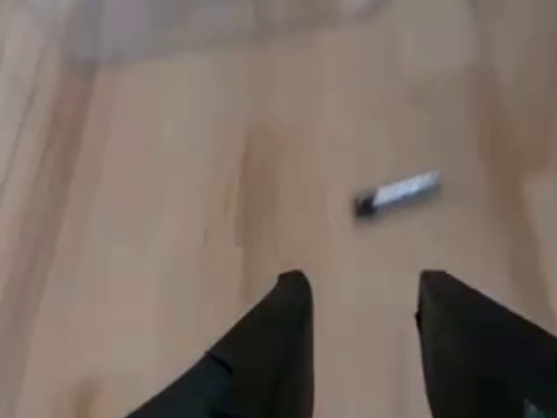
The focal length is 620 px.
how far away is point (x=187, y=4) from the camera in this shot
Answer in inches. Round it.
17
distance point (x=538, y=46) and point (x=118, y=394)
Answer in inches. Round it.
11
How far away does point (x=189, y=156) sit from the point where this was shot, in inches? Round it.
14
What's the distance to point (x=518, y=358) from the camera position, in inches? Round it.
3
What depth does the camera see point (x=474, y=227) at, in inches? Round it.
11
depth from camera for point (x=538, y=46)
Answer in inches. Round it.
13
